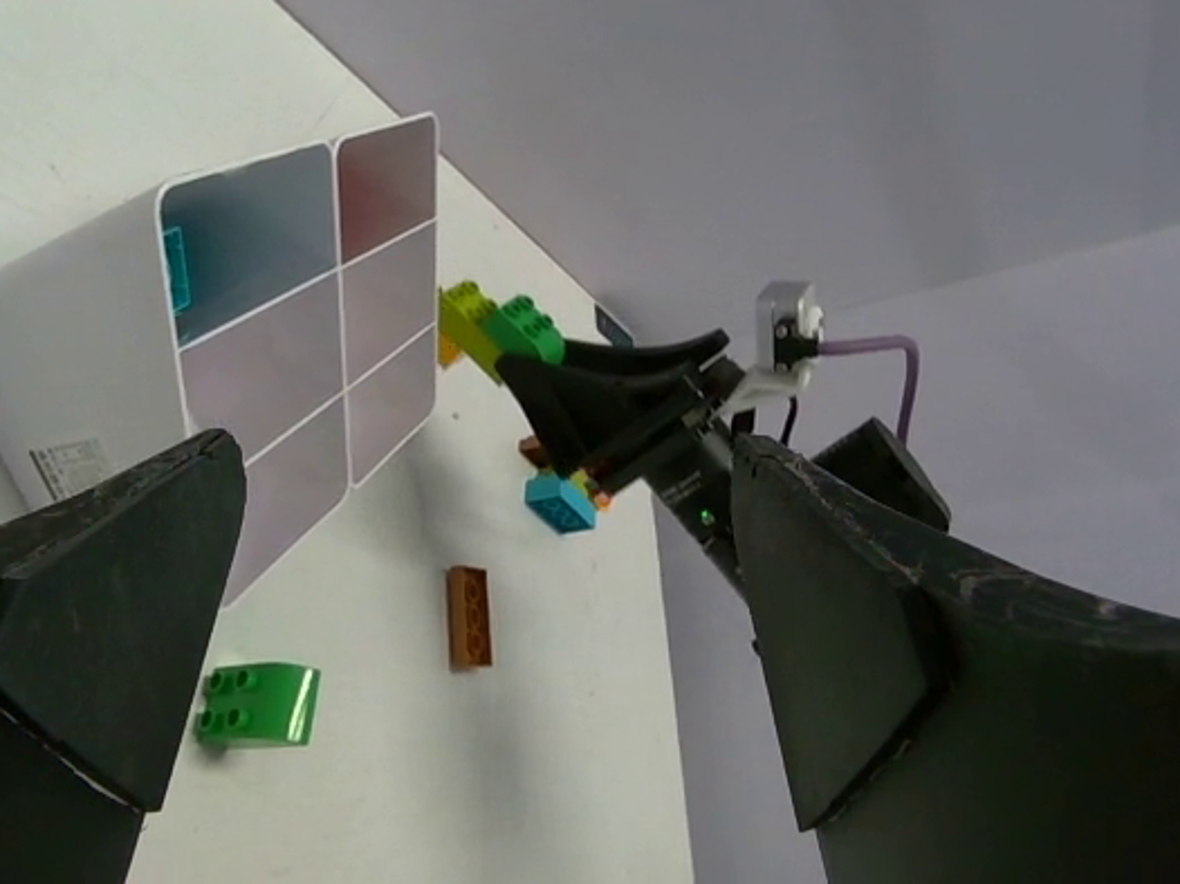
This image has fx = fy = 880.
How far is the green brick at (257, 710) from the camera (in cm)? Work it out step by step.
Real size: about 3.3 cm
Edge pixels: (257, 665), (257, 746)
Size in pixels = 746 - 665 = 81 px
Distance from the camera = focal length * real size / size in pixels = 880 * 3.3 / 81 = 35.9 cm
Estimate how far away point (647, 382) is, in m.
0.461
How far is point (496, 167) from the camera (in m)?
0.732
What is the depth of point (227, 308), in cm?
34.5
